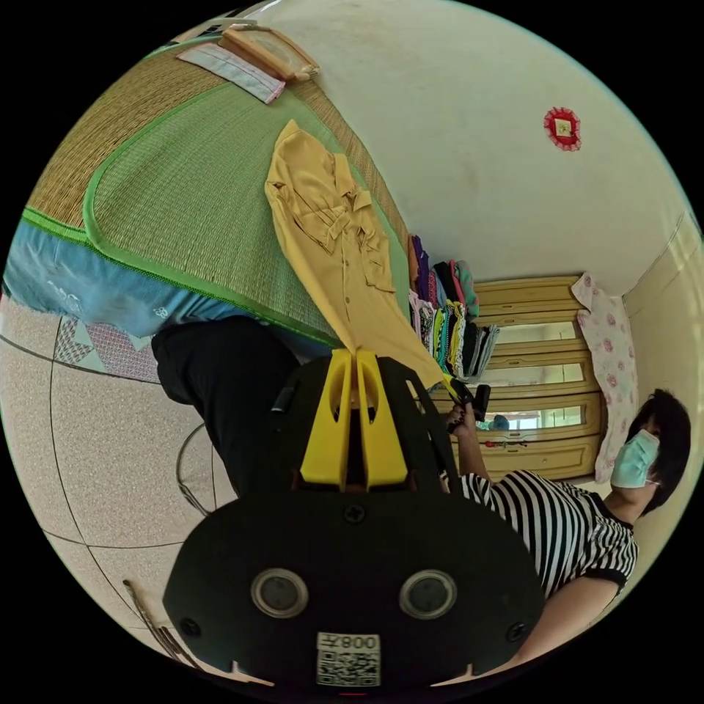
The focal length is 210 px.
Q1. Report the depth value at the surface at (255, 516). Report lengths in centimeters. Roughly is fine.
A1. 4 cm

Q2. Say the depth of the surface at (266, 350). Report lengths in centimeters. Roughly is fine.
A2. 29 cm

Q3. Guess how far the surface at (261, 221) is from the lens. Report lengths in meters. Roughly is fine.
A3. 0.32 m

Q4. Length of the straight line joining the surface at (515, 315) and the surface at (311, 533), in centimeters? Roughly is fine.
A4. 240 cm

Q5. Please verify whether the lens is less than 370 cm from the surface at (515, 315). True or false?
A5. true

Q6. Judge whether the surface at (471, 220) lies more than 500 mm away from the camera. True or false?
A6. true

